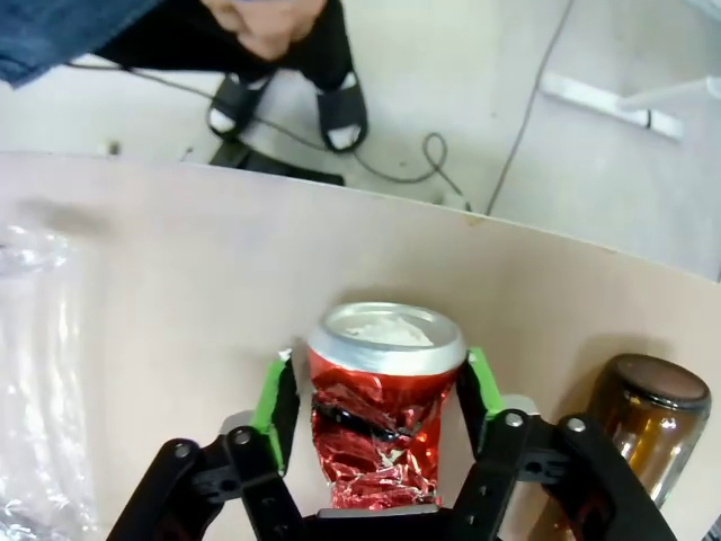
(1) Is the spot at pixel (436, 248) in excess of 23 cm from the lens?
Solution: no
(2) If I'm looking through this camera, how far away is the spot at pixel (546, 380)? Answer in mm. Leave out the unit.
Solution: 142
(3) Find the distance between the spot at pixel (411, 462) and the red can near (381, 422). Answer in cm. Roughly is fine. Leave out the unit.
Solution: 2
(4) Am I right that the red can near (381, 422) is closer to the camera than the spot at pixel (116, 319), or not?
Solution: yes
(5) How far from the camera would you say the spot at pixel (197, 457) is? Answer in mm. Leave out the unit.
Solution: 93
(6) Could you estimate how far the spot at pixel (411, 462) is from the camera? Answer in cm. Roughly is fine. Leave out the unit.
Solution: 12
